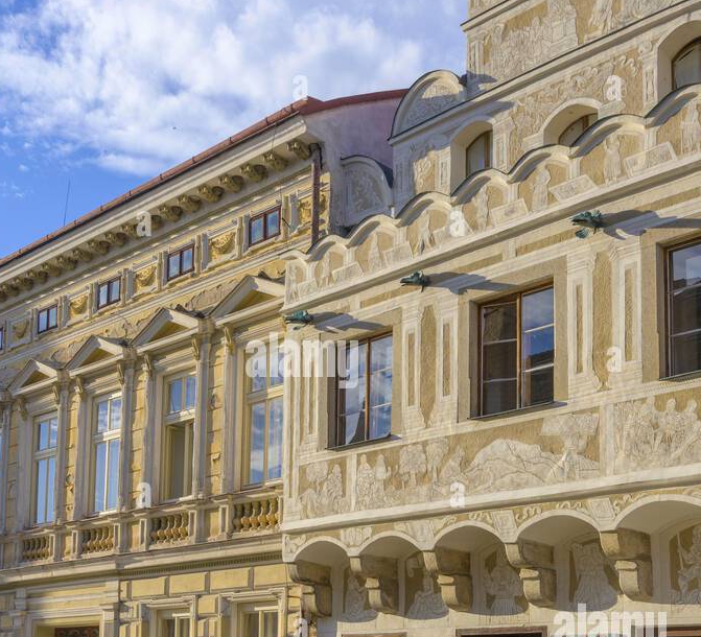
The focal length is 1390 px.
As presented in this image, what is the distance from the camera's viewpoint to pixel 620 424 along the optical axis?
49.7ft

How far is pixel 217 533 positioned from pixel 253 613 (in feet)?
4.66

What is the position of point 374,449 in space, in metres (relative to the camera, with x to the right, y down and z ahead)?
(0.32, 1.73, 18.26)

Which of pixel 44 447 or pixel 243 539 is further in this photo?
pixel 44 447

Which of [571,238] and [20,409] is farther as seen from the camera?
[20,409]

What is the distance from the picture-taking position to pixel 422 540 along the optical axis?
17148 mm

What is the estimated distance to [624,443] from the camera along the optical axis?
15041mm

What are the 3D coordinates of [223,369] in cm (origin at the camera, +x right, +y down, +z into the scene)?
(-205, 81, 2220)

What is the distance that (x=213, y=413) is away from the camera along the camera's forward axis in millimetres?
22228

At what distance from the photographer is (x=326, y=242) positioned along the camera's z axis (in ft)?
65.3

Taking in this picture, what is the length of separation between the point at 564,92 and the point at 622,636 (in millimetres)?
6887

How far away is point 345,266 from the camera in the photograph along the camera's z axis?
64.1 feet

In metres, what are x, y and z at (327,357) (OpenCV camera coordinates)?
(-0.33, 0.56, 19.60)

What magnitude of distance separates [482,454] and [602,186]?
11.4 ft

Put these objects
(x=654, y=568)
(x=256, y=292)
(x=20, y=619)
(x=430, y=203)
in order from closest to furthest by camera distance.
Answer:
(x=654, y=568)
(x=430, y=203)
(x=256, y=292)
(x=20, y=619)

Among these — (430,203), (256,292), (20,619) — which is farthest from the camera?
(20,619)

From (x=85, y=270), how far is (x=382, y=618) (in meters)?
10.6

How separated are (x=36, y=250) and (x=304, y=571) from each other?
10.8m

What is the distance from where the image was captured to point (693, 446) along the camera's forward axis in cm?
1433

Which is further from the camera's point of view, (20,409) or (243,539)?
(20,409)

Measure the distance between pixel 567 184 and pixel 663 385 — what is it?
2964 mm

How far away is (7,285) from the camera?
1102 inches

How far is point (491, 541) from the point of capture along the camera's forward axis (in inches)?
671
